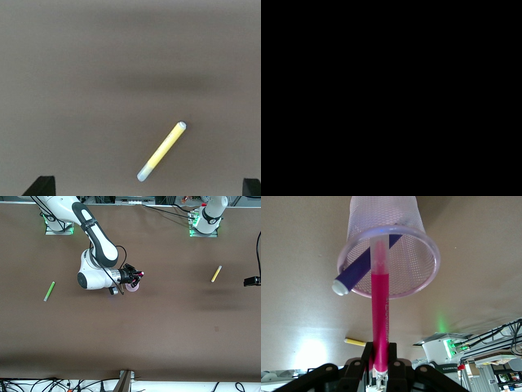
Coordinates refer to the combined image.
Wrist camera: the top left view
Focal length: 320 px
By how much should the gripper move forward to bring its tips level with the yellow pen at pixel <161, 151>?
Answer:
35.3 centimeters
